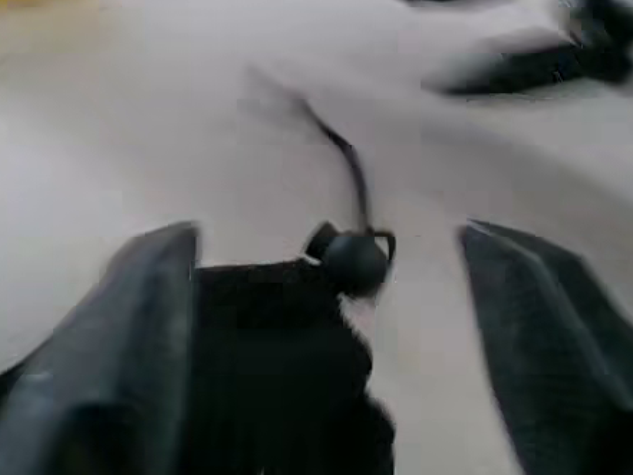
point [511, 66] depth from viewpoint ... 21.0 centimetres.
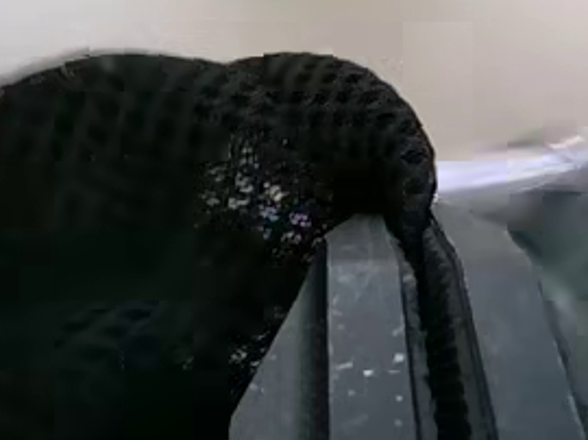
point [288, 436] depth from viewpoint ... 6.0 centimetres.
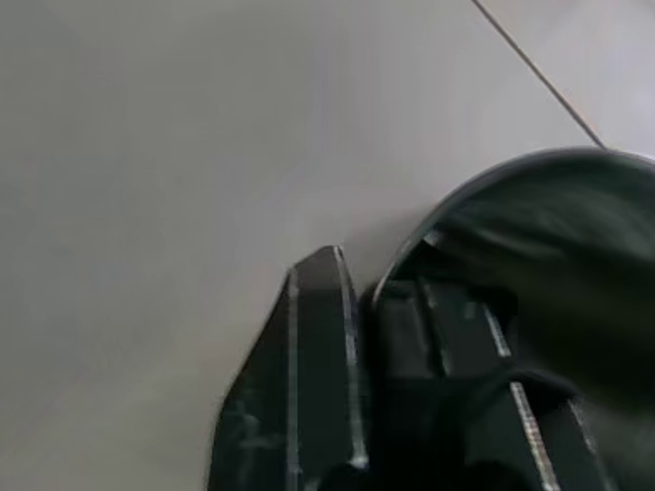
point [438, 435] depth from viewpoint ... 6.5 centimetres.
